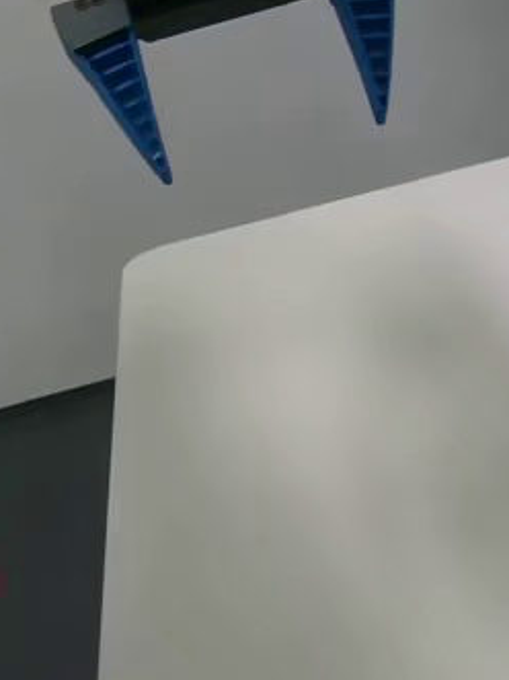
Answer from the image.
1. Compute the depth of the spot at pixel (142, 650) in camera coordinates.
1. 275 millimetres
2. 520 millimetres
2
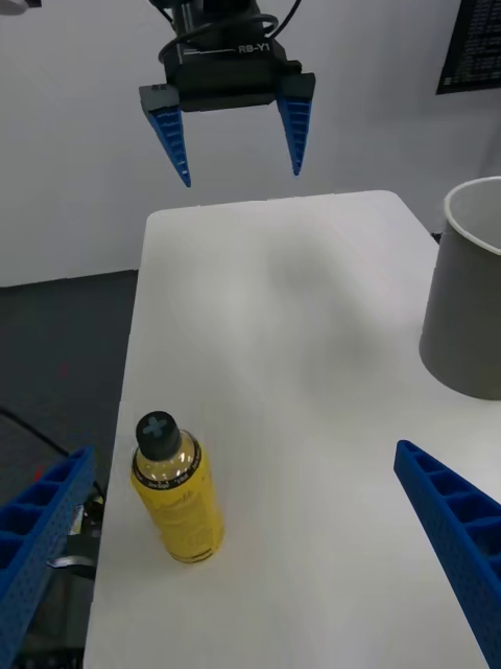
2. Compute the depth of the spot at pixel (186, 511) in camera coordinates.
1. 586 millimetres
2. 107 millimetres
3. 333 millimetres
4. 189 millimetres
3
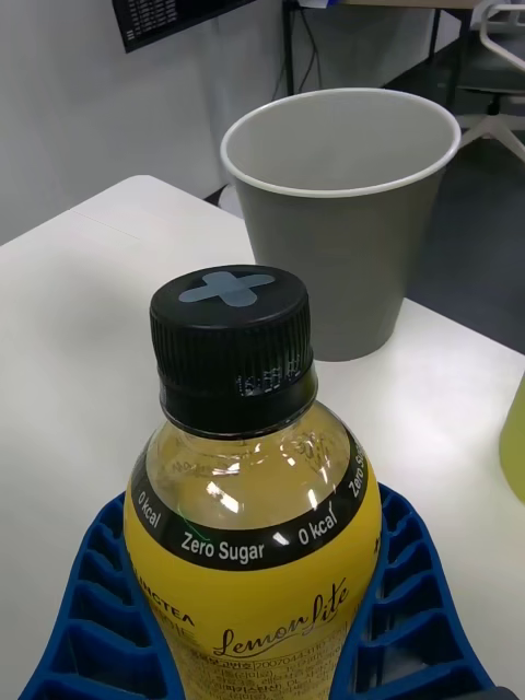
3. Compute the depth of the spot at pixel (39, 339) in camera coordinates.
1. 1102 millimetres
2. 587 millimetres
2
